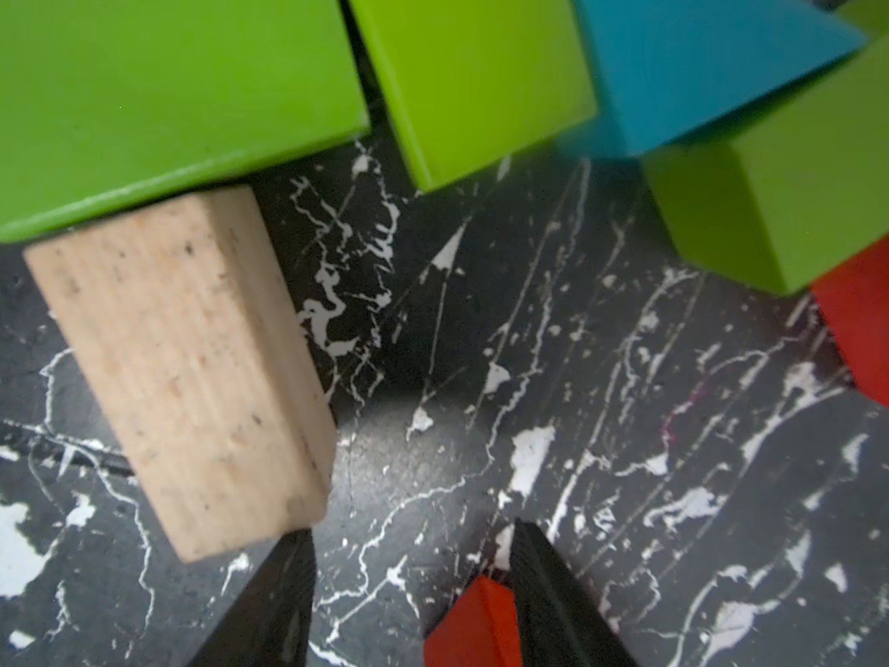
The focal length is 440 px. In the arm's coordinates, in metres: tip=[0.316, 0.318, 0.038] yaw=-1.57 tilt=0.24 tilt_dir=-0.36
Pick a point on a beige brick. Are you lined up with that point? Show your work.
Beige brick: at (184, 367)
Where the gripper would land: (413, 475)
Error right in the image: about -0.042 m
Error up in the image: about 0.042 m
Image right, in the arm's axes = (cos(yaw), sin(yaw)) = (cos(-1.57), sin(-1.57)) = (0.001, -1.000)
Image up, in the arm's axes = (-sin(yaw), cos(yaw)) = (1.000, 0.001)
Move = error right * image right + error up * image up = -0.042 * (0.001, -1.000) + 0.042 * (1.000, 0.001) = (0.042, 0.042) m
Goal = tip + move = (0.316, 0.318) + (0.042, 0.042) = (0.358, 0.360) m
Length of the move = sqrt(0.042^2 + 0.042^2) = 0.059 m
Lined up (within 0.02 m)? 0.059 >= 0.02, so no
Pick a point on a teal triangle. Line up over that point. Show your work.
Teal triangle: at (686, 30)
Where the gripper would land: (413, 475)
Error right in the image: about 0.038 m
Error up in the image: about 0.092 m
Image right, in the arm's axes = (cos(yaw), sin(yaw)) = (cos(-1.57), sin(-1.57)) = (0.001, -1.000)
Image up, in the arm's axes = (-sin(yaw), cos(yaw)) = (1.000, 0.001)
Move = error right * image right + error up * image up = 0.038 * (0.001, -1.000) + 0.092 * (1.000, 0.001) = (0.092, -0.038) m
Goal = tip + move = (0.316, 0.318) + (0.092, -0.038) = (0.408, 0.280) m
Length of the move = sqrt(0.092^2 + (-0.038)^2) = 0.100 m
Lined up before moving (within 0.02 m)? 0.100 >= 0.02, so no
